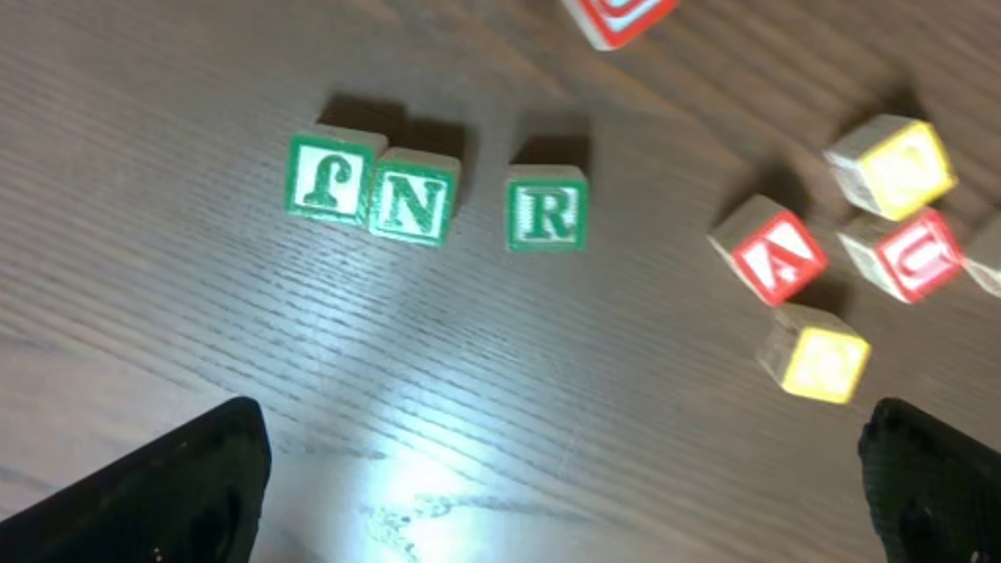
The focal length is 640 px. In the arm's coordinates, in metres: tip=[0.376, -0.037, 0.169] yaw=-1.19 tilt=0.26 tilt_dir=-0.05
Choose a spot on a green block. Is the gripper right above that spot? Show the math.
Green block: pixel (548, 188)
Going straight down, the gripper lands at: (513, 216)
Offset right in the image ≈ 0.013 m
Offset up in the image ≈ 0.011 m
Image right, in the arm's axes = (cos(yaw), sin(yaw)) = (cos(-1.19), sin(-1.19)) = (0.372, -0.928)
Image up, in the arm's axes = (-sin(yaw), cos(yaw)) = (0.928, 0.372)
Move = offset right × image right + offset up × image up = 0.013 × (0.372, -0.928) + 0.011 × (0.928, 0.372) = (0.015, -0.008) m
Target = tip + move = (0.376, -0.037) + (0.015, -0.008) = (0.391, -0.045) m
Distance to move = √(0.015² + (-0.008)²) = 0.017 m
Lined up (within 0.02 m)? 0.017 < 0.02, so yes
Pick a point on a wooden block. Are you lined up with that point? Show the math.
Wooden block: pixel (888, 161)
Going straight down, the gripper lands at: (513, 216)
Offset right in the image ≈ 0.146 m
Offset up in the image ≈ 0.021 m
Image right, in the arm's axes = (cos(yaw), sin(yaw)) = (cos(-1.19), sin(-1.19)) = (0.372, -0.928)
Image up, in the arm's axes = (-sin(yaw), cos(yaw)) = (0.928, 0.372)
Move = offset right × image right + offset up × image up = 0.146 × (0.372, -0.928) + 0.021 × (0.928, 0.372) = (0.074, -0.128) m
Target = tip + move = (0.376, -0.037) + (0.074, -0.128) = (0.450, -0.165) m
Distance to move = √(0.074² + (-0.128)²) = 0.148 m
Lined up (within 0.02 m)? 0.148 ≥ 0.02, so no
